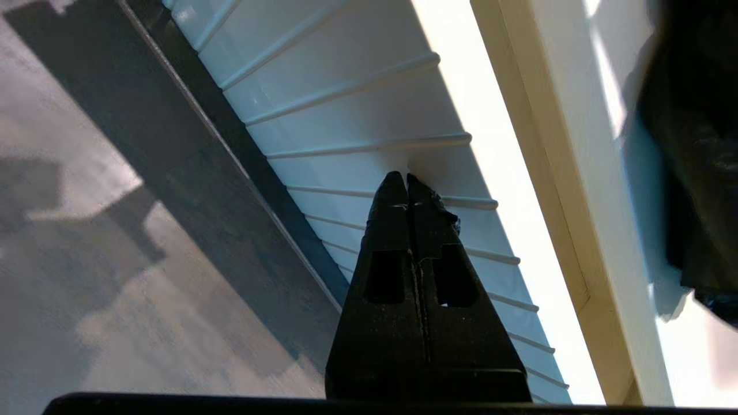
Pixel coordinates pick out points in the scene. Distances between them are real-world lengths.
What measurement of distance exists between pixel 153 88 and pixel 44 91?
0.095 metres

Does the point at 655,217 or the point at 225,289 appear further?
the point at 225,289

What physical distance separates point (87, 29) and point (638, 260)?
510mm

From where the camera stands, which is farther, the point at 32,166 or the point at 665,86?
the point at 32,166

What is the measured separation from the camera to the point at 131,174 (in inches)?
16.06

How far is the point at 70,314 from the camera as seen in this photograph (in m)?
0.383

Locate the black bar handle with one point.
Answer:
(230, 150)

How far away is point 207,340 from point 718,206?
498 mm

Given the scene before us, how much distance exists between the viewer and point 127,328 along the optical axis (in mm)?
413

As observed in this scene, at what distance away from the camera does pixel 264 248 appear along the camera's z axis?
0.501m

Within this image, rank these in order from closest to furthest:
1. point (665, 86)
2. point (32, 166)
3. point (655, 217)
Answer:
point (665, 86), point (655, 217), point (32, 166)

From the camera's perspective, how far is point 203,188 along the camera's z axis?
1.482ft

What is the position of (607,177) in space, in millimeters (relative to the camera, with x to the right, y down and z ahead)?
(97, -13, 150)

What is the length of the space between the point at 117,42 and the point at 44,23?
59mm

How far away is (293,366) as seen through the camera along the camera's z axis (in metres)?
0.535

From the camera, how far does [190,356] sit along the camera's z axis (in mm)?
453

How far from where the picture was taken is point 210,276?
1.514 ft

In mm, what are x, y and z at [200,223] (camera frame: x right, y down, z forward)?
(-208, 19, 452)
